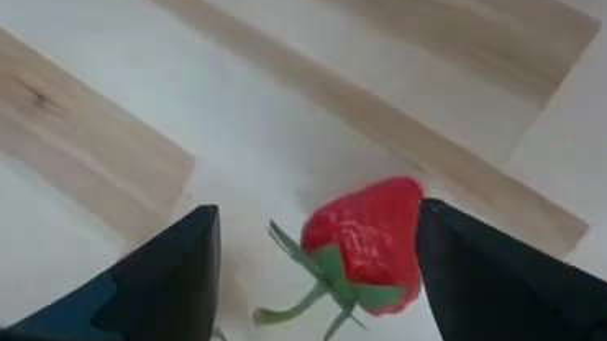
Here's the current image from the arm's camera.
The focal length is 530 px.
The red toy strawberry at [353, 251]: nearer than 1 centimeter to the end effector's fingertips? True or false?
False.

